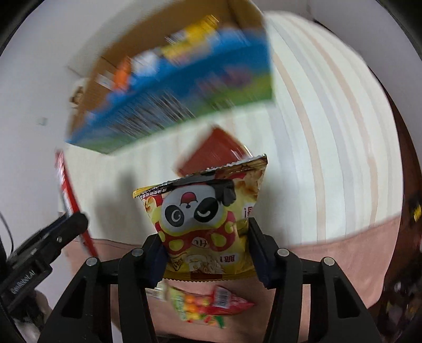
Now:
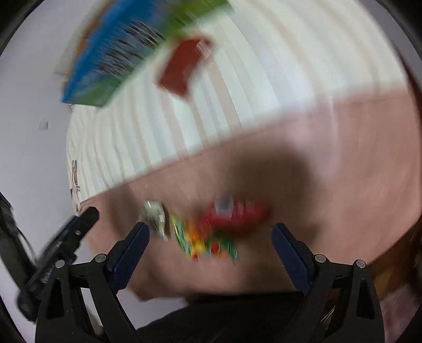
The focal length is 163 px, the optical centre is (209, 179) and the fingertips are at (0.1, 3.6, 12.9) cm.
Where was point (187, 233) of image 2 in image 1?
[186, 305]
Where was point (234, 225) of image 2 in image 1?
[229, 310]
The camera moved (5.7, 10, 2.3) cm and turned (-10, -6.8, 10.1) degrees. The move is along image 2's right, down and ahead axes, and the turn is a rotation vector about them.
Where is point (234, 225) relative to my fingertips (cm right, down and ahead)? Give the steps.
Match in image 1: (229, 310)
Lens distortion: too large to triangulate
Depth by eye ~ 19.1 cm
Right of the camera ~ 2.9 cm
Down from the camera ~ 5.7 cm
Offset = (right, down, depth) - fingertips = (2.9, 5.7, 19.1) - (0.1, 3.6, 12.9) = (2.8, 2.1, 6.2) cm
If I closed now, would that point be between the fingertips? no
